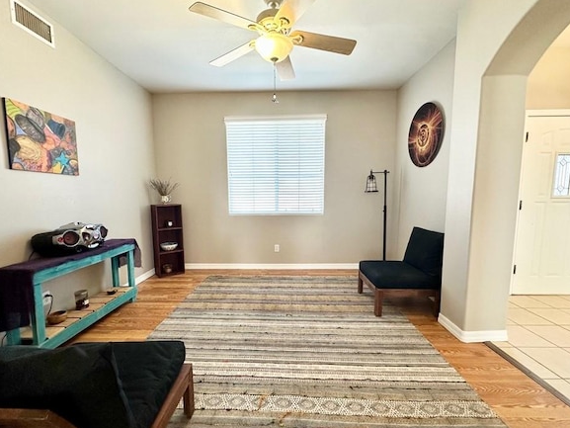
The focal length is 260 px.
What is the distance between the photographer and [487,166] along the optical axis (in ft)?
6.70

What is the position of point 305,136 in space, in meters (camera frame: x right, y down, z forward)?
(0.31, -1.17, 4.01)

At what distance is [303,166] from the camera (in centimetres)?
405

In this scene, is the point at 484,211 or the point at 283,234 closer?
the point at 484,211

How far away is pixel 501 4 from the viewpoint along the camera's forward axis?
1808 millimetres

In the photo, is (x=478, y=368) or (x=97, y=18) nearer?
(x=478, y=368)

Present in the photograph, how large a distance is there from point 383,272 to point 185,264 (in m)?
3.07

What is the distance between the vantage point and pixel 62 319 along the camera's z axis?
207cm

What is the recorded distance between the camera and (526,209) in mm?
2998

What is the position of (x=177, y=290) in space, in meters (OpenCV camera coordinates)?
(-1.39, 0.98, 3.29)

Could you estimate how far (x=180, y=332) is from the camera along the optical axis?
2.26 m

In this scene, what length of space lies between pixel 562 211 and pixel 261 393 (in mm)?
3737

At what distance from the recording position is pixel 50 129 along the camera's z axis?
87.5 inches

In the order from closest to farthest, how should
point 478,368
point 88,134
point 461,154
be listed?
point 478,368, point 461,154, point 88,134

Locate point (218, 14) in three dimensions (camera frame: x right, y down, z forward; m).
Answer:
(-0.43, -1.30, 1.72)

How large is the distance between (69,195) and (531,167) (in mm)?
4835

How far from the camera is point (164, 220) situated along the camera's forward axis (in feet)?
13.0

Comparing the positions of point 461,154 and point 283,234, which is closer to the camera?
point 461,154

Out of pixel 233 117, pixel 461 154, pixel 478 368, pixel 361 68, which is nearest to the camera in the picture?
pixel 478 368

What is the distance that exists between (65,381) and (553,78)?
14.7 feet

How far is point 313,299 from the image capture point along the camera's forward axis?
9.88 feet

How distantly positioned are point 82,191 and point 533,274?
16.6ft

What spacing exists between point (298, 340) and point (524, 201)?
2.97 m
